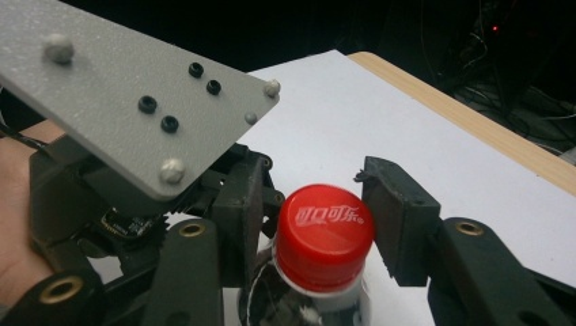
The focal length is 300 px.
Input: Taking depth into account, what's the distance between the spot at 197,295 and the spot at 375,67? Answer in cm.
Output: 60.7 centimeters
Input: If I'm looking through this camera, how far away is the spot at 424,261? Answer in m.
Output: 0.074 meters
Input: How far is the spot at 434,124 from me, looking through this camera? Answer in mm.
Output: 433 millimeters
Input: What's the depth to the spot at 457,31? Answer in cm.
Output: 136.5 centimeters
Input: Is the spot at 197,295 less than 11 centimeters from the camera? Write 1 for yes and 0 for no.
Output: 1
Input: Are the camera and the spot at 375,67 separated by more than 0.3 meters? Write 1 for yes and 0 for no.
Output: 1
